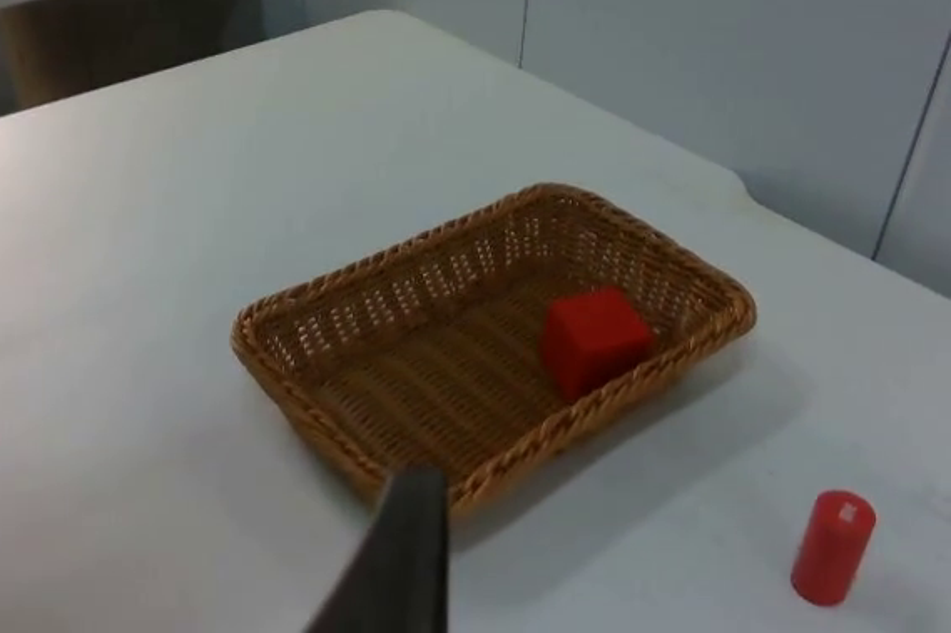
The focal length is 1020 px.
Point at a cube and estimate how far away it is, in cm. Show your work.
Location: (595, 341)
Opposite edges: (543, 363), (637, 309)
Size in pixels = √((637 − 543)² + (363 − 309)²) = 108 px
Real size ≈ 6.9 cm
Distance from the camera = focal length × real size ÷ size in pixels = 1020 × 6.9 ÷ 108 = 65.2 cm
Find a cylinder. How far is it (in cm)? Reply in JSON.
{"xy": [833, 548], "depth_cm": 51.1}
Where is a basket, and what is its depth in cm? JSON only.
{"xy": [385, 273], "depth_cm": 67.2}
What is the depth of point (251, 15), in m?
1.496
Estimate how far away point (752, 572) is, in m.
0.552
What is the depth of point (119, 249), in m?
0.776
